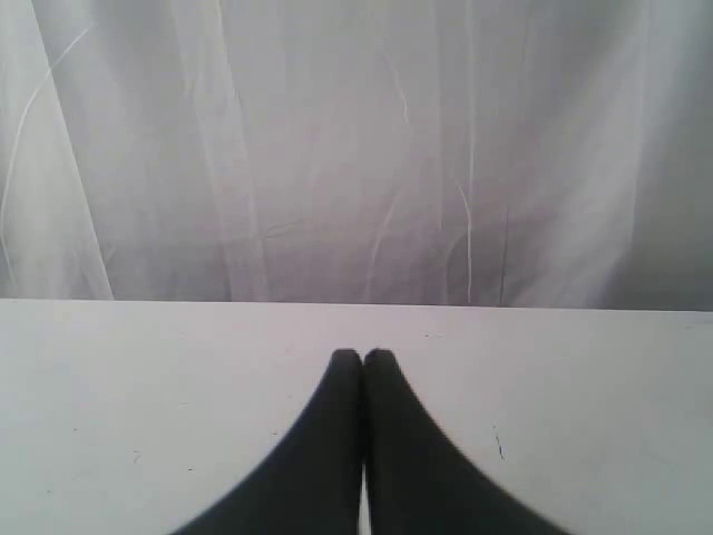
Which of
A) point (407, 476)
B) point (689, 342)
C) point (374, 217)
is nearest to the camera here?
point (407, 476)

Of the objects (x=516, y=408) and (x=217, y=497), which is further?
(x=516, y=408)

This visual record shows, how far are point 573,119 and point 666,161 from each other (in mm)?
125

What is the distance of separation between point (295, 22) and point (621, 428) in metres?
0.576

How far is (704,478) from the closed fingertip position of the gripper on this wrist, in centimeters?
47.2

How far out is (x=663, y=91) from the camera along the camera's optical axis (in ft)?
2.133

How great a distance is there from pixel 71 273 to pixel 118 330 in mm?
230

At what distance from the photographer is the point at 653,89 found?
2.137 feet

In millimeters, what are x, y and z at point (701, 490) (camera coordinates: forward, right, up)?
(445, 278, -199)

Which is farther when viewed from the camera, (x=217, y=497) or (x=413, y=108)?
(x=413, y=108)

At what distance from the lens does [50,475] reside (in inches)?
19.17

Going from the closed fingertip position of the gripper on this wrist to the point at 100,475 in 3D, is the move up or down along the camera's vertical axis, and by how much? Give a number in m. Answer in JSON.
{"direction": "down", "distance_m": 0.171}

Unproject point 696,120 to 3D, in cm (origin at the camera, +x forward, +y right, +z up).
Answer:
(65.6, 40.4, 14.5)

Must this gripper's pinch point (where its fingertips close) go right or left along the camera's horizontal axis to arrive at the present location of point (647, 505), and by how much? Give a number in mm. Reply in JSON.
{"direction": "right", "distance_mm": 228}

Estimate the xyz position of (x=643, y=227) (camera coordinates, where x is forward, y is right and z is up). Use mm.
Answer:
(723, 376, 20)

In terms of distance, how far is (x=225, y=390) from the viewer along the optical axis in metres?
0.592

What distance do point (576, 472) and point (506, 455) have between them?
5.8 cm

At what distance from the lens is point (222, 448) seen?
510mm

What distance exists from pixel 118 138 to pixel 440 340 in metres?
0.528

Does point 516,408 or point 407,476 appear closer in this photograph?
point 407,476

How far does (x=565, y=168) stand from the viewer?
2.324ft

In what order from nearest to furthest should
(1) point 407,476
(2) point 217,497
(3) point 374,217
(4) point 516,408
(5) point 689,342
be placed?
(1) point 407,476, (2) point 217,497, (4) point 516,408, (5) point 689,342, (3) point 374,217

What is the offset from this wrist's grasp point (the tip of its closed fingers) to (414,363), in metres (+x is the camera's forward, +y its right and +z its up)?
(0.507, 0.066, -0.106)

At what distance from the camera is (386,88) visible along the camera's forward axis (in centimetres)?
70.3

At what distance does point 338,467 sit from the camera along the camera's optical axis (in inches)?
2.89

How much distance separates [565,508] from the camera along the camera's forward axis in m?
0.436

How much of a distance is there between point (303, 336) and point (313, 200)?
20.0 centimetres
